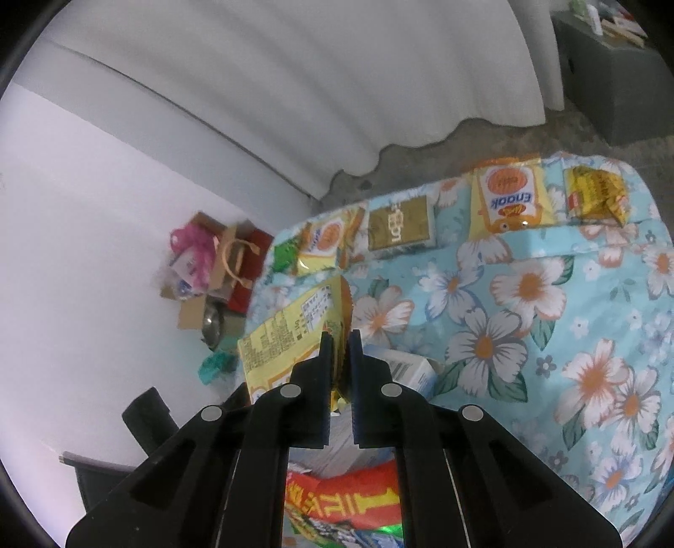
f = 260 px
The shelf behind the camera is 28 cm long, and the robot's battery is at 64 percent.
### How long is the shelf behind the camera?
28 cm.

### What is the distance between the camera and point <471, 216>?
20.2 cm

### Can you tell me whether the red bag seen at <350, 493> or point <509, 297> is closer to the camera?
The red bag seen at <350, 493>

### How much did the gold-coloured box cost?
Can't tell from the photo.

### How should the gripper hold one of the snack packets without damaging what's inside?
Grip it gently by an edge so the contents don't get crushed.

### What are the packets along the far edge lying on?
A blue flowered cloth.

